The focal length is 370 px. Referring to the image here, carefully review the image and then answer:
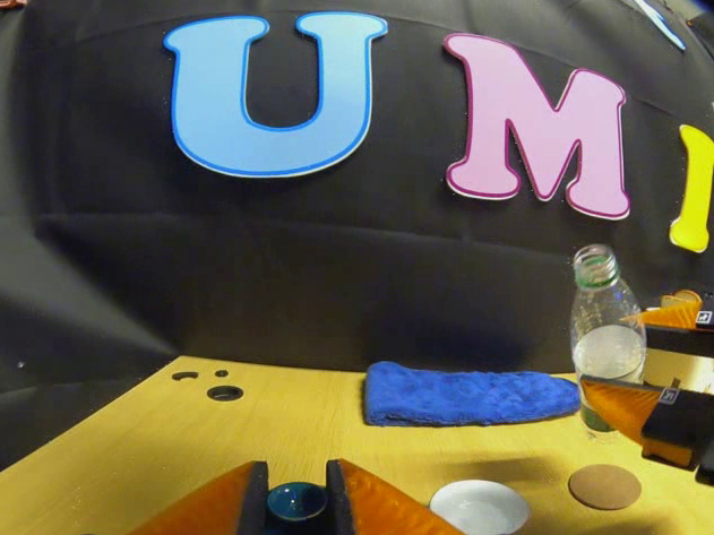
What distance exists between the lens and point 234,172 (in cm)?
43.9

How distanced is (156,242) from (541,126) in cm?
61.8

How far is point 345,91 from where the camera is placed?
0.443m

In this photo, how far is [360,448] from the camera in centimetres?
36.0

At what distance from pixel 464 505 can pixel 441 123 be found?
50.2 cm

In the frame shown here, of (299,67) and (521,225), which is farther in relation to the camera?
(521,225)

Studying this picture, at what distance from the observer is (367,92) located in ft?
1.464

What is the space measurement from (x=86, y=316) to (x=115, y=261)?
129 millimetres

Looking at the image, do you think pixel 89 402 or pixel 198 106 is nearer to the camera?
pixel 198 106

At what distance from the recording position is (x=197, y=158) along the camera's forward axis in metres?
0.429

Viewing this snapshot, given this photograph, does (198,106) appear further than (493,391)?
No

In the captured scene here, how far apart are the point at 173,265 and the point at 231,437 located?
0.305 meters

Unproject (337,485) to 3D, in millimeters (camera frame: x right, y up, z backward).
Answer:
(-3, -91, -110)

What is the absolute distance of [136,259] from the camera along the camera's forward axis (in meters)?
0.480

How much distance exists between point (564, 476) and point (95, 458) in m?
0.494

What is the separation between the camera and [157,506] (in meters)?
0.198

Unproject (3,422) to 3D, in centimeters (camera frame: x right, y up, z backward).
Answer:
(-55.4, -27.7, -30.8)

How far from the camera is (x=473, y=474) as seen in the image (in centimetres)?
30.6

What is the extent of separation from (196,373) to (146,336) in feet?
0.419

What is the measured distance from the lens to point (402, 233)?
1.629ft

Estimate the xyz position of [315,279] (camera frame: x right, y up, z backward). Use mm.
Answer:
(-60, -20, -517)
